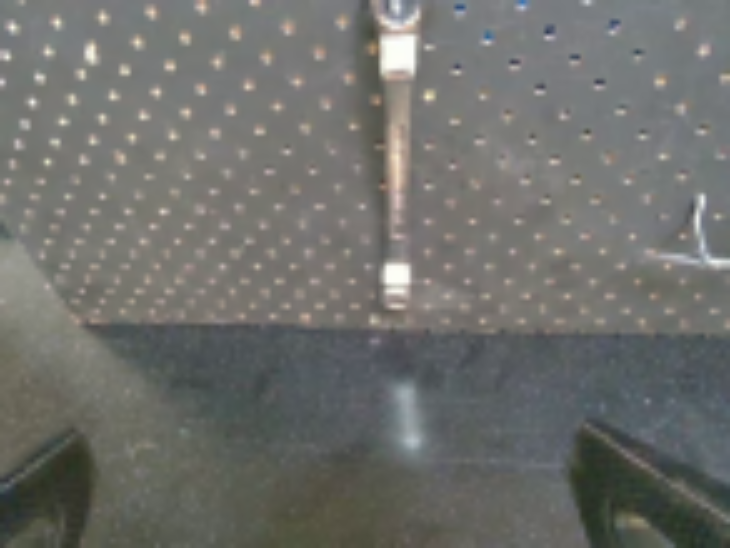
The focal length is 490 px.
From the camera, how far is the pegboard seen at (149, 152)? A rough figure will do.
About 28 cm.

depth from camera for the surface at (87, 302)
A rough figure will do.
About 39 cm.

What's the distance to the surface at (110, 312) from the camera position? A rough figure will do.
About 40 cm.

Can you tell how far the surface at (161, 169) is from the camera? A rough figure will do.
About 29 cm.

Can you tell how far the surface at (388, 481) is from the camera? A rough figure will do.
About 31 cm.

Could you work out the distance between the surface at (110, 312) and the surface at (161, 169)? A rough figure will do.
About 17 cm.

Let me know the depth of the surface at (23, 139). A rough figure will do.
About 28 cm.

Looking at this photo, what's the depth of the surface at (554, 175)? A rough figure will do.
About 28 cm.

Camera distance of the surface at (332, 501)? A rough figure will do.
About 30 cm.

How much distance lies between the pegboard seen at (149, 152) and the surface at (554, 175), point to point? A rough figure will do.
About 23 cm.

